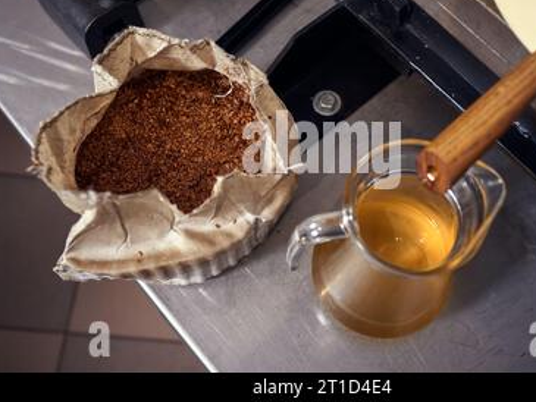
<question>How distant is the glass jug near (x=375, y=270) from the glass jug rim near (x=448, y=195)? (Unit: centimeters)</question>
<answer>Around 6.9 cm, point to point.</answer>
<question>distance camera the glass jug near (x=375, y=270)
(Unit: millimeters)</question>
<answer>Its depth is about 699 mm.</answer>
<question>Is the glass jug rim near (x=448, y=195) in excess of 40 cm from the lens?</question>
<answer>yes</answer>
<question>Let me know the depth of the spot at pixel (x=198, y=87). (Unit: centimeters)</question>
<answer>That's 76.5 cm.</answer>
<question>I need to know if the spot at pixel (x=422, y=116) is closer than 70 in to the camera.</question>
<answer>yes</answer>
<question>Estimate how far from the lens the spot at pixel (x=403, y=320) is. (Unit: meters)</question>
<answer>That's 0.738 m.</answer>
